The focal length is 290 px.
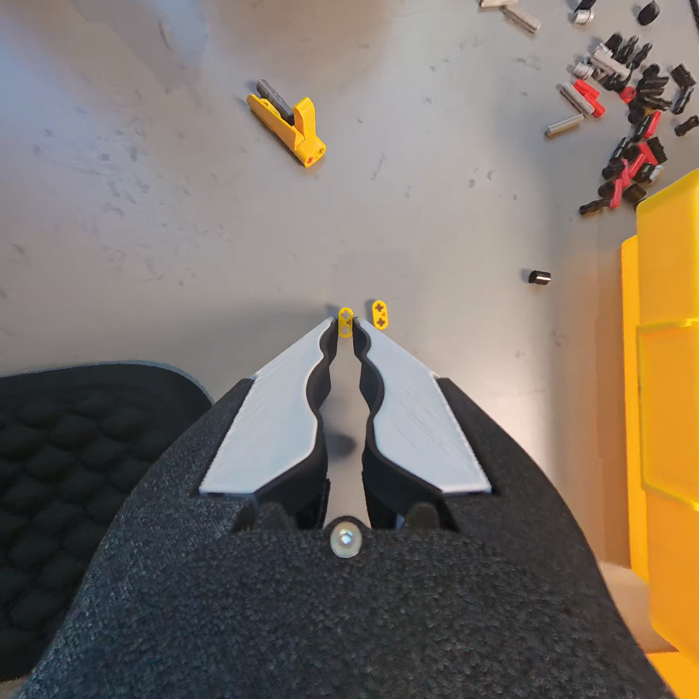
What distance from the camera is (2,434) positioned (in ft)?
0.411

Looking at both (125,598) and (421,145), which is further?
(421,145)

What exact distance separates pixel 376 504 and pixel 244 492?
11.2 cm

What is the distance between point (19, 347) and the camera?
146 mm

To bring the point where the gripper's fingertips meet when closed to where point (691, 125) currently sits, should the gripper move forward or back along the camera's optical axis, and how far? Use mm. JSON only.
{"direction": "forward", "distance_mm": 22}

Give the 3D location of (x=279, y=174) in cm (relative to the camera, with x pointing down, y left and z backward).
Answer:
(-9.6, 3.9, -16.2)

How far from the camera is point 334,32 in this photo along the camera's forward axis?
0.169 m

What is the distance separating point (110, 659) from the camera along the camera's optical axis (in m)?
0.039

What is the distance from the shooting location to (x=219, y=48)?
6.41 inches

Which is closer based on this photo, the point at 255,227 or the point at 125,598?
the point at 125,598

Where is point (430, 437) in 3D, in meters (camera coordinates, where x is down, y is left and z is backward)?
(0.022, -0.021, -0.075)

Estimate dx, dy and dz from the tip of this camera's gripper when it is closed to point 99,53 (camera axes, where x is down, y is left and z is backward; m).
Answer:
(-0.144, 0.134, -0.005)

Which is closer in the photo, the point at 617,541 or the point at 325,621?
the point at 325,621

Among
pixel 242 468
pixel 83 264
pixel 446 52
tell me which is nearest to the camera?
pixel 242 468

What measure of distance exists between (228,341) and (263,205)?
0.251 ft

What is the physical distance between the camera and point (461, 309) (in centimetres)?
16.6

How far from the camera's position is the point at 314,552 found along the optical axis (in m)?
0.050

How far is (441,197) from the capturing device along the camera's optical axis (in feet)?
0.553

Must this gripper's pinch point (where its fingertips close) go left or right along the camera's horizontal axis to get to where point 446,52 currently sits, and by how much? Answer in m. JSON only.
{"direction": "right", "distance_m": 0.057}

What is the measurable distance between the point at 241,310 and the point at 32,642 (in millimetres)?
162

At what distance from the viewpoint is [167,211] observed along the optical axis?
0.512 ft

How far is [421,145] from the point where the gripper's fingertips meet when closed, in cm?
11.3

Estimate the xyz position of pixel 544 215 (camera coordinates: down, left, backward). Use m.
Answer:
(-0.079, -0.115, -0.173)

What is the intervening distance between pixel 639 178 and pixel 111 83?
30.5 cm

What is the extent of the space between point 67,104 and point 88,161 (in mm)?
33

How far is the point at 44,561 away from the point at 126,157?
0.637 feet

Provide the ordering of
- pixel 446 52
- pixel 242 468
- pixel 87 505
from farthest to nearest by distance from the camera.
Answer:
pixel 446 52
pixel 87 505
pixel 242 468
